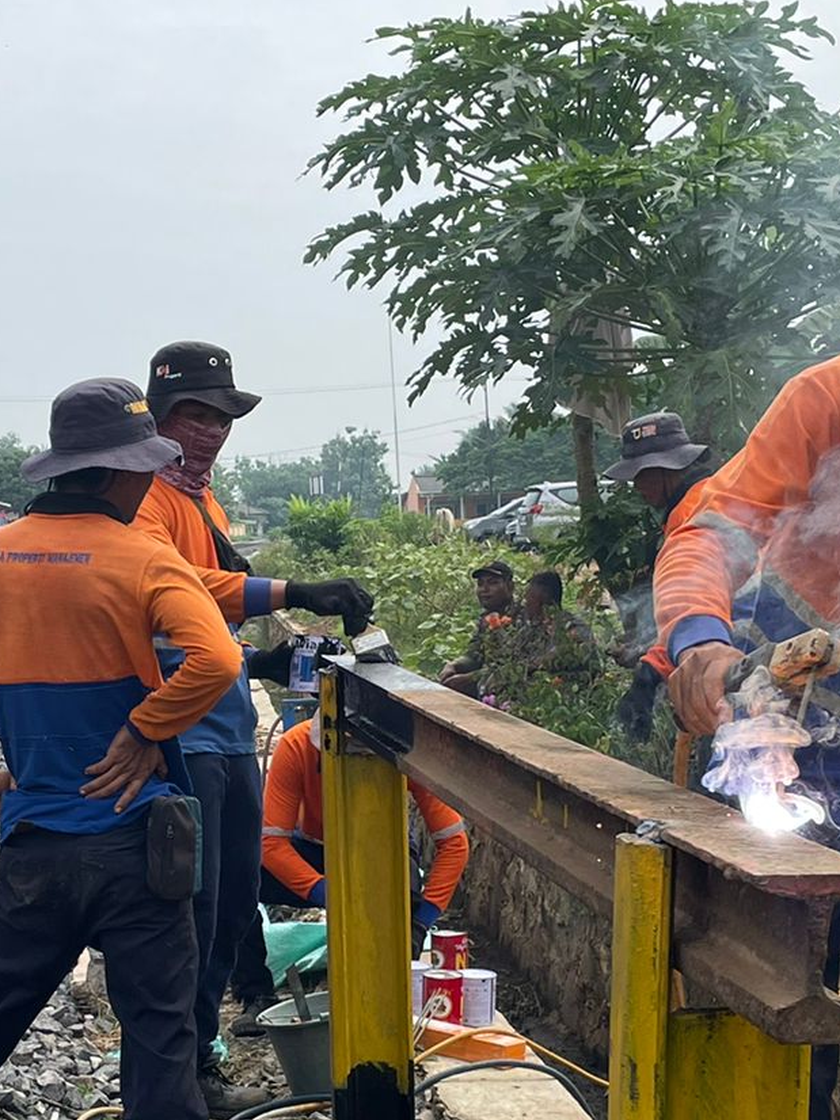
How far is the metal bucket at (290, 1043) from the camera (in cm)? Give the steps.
Edges: (315, 991), (315, 1096)
Real size ≈ 33.2 cm
Size in the image = 1096 − 991 = 105 px
Focal length ≈ 1730 px
Depth = focal length × real size ÷ size in the image = 1730 × 33.2 ÷ 105 = 547.0 cm
